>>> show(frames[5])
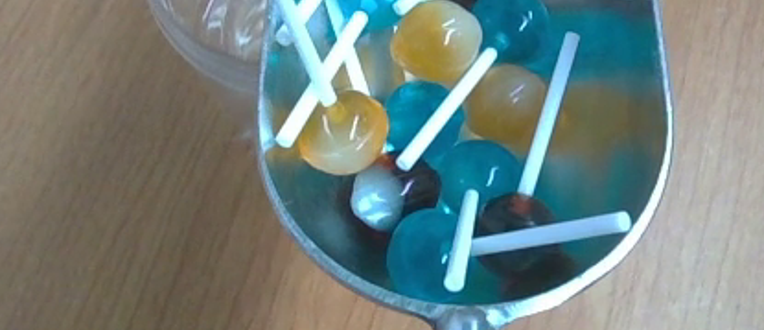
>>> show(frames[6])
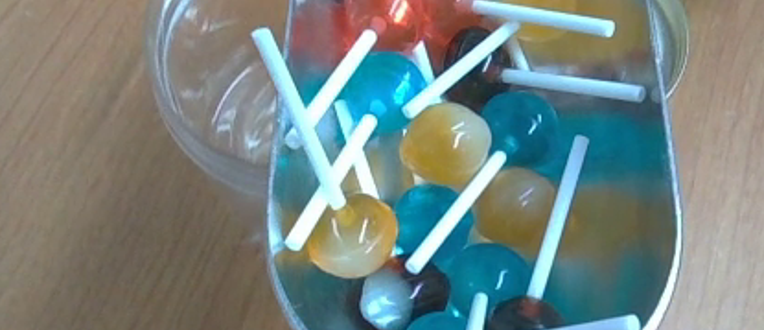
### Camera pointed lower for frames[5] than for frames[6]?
yes

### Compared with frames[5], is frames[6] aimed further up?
yes

